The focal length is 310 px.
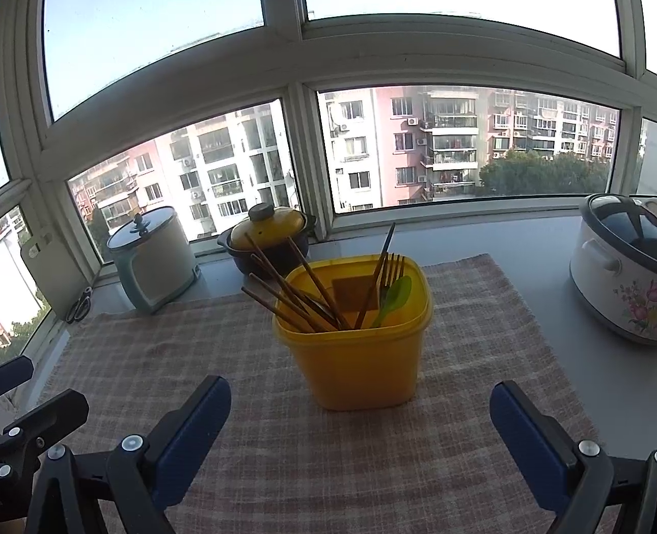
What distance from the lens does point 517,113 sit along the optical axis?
57.0 centimetres

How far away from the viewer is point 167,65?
0.46 meters

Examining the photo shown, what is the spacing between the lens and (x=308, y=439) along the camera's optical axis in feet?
1.02

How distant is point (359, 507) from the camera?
23.7cm

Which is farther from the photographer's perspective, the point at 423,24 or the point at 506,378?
the point at 423,24

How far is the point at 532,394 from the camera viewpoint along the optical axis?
0.29 metres

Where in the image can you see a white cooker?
[635, 274]

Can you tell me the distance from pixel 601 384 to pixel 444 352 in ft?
0.76

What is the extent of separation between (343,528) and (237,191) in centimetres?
66.2

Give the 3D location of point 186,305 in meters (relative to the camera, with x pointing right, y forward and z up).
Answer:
(-0.277, 0.562, -0.070)

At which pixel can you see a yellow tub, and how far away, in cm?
(355,341), 24.6 cm

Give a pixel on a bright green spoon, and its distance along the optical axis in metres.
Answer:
(396, 295), 0.325 metres

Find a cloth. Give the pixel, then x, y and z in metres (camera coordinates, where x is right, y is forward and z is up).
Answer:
[355,483], at (0.023, 0.259, -0.217)

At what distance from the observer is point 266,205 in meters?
0.57

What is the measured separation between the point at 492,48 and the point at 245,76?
0.47m

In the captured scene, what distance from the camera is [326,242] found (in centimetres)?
67.6

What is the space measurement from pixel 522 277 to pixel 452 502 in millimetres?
395

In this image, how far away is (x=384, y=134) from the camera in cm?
61.6

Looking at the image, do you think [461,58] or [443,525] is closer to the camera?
[443,525]

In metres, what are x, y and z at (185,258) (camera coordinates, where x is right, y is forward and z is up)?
(-0.299, 0.606, 0.021)

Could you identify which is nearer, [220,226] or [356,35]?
[356,35]
